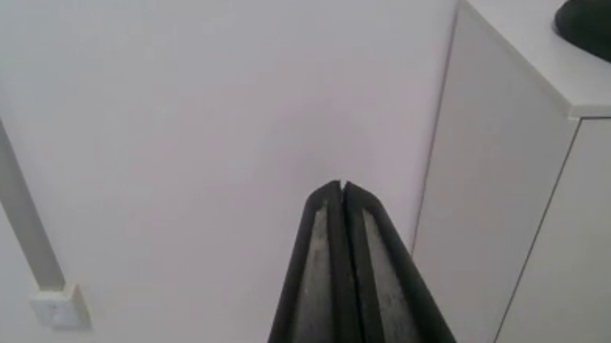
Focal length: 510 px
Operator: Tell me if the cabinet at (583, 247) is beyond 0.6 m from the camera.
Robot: No
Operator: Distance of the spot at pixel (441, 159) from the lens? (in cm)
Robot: Close to 60.6 cm.
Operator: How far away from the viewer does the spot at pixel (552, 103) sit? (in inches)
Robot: The spot at pixel (552, 103) sits about 14.1 in away.
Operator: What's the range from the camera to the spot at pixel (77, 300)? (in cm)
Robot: 76.0 cm, roughly.
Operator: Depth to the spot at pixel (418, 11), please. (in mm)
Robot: Looks like 559 mm.
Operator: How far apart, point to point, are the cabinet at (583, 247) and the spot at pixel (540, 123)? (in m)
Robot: They're about 0.101 m apart.
